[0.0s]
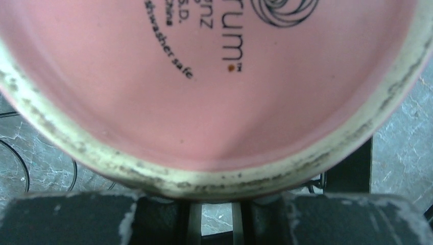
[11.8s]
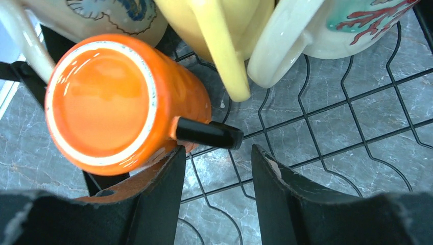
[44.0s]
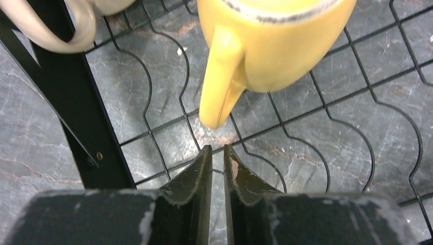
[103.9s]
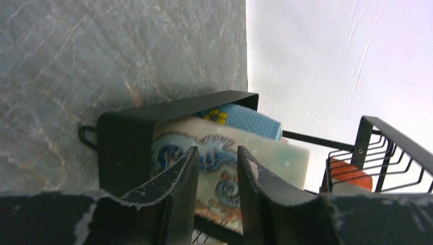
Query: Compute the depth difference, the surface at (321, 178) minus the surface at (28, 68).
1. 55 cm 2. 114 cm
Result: 1
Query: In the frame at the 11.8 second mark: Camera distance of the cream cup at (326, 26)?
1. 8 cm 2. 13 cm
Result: 2
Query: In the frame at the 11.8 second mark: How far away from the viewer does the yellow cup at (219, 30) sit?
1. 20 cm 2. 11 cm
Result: 2
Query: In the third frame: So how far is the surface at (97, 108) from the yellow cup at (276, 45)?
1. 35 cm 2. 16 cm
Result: 2
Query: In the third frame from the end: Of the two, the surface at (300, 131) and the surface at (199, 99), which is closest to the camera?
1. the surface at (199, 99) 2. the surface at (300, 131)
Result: 1
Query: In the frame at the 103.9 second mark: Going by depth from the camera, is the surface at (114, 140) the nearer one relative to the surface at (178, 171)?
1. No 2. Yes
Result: 1
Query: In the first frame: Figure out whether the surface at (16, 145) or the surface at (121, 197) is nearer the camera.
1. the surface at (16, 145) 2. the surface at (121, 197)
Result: 2
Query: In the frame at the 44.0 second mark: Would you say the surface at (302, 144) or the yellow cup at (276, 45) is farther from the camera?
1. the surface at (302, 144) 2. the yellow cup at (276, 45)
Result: 1
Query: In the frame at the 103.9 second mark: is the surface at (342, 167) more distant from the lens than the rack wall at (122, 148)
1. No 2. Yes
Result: 2
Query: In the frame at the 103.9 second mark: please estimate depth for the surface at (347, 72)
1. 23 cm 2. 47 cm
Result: 2
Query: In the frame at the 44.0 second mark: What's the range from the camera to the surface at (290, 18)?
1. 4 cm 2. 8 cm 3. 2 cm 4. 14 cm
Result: 2
